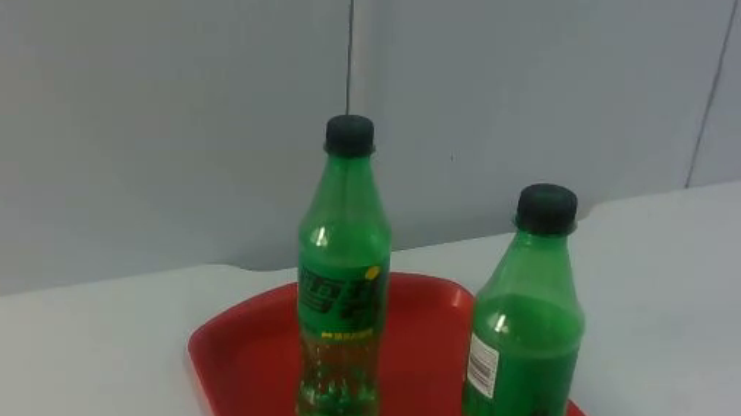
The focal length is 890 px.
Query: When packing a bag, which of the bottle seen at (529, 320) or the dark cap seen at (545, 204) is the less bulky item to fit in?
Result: the dark cap
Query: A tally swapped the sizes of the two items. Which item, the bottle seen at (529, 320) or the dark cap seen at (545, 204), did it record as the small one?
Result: the bottle
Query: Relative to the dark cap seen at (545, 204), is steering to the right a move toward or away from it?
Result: toward
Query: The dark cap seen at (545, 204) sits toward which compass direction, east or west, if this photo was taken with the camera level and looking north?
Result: east
